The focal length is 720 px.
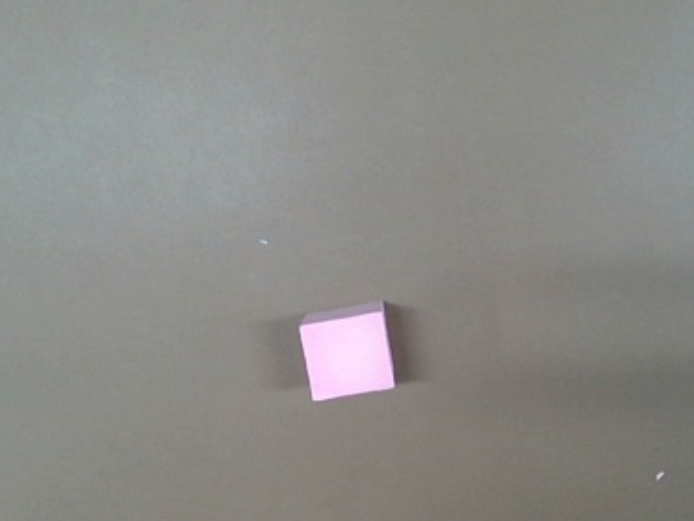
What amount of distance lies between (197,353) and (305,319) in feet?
0.335

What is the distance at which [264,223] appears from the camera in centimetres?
59.5

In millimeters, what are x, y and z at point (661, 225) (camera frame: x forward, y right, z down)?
(575, 254, -28)

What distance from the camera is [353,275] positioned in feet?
1.950

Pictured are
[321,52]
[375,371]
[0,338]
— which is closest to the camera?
[375,371]

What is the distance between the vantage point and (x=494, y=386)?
23.40 inches

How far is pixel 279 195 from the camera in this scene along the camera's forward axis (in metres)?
0.592

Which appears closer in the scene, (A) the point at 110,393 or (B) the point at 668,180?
(B) the point at 668,180

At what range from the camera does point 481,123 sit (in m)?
0.577

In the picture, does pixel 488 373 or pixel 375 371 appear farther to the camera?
pixel 488 373

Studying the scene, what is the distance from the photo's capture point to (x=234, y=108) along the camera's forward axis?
1.931ft

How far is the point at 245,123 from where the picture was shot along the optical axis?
589mm

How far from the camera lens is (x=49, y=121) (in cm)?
59.9

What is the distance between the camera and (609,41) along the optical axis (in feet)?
1.856

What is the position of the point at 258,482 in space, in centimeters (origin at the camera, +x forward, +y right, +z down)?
(61.5, -7.6, 19.4)

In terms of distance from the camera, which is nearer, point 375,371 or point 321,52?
point 375,371

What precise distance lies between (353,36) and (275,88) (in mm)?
74

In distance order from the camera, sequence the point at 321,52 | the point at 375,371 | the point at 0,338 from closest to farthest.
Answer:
the point at 375,371 < the point at 321,52 < the point at 0,338

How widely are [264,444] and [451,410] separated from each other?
0.163m

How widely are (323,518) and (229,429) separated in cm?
11.4

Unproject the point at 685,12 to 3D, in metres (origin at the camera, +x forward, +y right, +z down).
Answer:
(0.560, 0.263, -0.192)

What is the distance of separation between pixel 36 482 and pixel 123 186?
27.4 cm

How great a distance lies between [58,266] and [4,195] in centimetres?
7.2
